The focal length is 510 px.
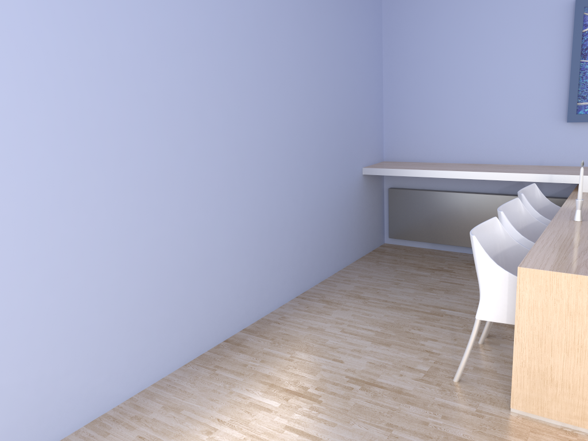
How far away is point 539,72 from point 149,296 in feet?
11.3

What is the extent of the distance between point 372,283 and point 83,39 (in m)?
2.76

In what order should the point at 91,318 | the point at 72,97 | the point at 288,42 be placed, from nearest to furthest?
the point at 72,97, the point at 91,318, the point at 288,42

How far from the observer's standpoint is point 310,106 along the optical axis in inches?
152

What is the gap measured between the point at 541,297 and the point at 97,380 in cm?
211

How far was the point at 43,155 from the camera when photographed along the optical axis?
2.18 meters

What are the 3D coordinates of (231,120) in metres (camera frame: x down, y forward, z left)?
(-0.62, 3.14, 0.39)

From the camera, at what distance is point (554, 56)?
401 centimetres

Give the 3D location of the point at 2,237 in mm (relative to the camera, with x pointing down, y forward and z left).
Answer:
(69, 2066, 1185)

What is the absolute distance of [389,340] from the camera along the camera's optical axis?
3.16 m

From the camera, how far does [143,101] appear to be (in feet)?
8.48

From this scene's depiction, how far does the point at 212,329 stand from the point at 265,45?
187 cm

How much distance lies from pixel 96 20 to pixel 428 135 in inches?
126

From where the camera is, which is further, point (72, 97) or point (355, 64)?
point (355, 64)

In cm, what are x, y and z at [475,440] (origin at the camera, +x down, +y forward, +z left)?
(96, 222, -79)

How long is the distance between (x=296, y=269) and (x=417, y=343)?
1.14 meters

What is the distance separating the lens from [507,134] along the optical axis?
4.32 metres

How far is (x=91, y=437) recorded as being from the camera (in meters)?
2.38

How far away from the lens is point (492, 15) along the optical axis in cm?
419

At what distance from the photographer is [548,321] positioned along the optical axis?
2.21 meters

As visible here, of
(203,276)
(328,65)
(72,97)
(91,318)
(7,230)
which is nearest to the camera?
(7,230)

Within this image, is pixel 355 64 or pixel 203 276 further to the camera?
pixel 355 64

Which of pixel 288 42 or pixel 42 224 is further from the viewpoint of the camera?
pixel 288 42
